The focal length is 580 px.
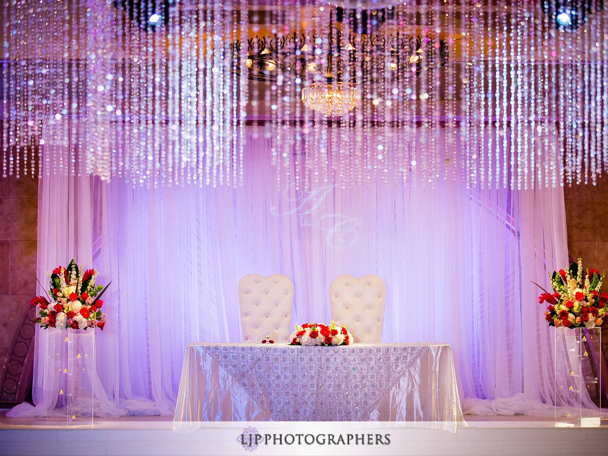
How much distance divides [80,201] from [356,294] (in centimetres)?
284

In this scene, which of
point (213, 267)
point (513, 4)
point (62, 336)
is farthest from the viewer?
point (213, 267)

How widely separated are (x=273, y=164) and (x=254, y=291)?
143cm

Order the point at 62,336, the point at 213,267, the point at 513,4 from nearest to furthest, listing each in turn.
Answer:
1. the point at 513,4
2. the point at 62,336
3. the point at 213,267

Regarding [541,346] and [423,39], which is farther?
[541,346]

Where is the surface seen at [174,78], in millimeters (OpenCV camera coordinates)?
(-899, -1039, 4059)

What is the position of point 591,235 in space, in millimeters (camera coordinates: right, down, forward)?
(2885, 77, 5784)

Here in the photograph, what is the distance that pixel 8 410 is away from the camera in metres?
5.59

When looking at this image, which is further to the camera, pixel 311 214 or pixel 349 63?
pixel 311 214

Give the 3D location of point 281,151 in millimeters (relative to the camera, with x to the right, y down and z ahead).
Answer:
(-225, -776, 5938)

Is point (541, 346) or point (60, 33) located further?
point (541, 346)

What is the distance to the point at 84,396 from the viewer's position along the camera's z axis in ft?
15.4

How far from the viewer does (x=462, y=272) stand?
582 cm

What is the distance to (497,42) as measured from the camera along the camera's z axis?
3560 millimetres

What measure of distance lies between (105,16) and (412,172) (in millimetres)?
3239

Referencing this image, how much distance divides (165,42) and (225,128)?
0.94 metres

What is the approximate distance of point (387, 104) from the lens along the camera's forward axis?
3.88 m

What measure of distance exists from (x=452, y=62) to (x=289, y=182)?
82.6 inches

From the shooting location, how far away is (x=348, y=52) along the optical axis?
3.60 metres

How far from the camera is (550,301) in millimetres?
4821

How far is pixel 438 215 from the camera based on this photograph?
589cm

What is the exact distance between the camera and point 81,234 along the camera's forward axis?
5674 millimetres

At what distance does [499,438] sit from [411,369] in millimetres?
861
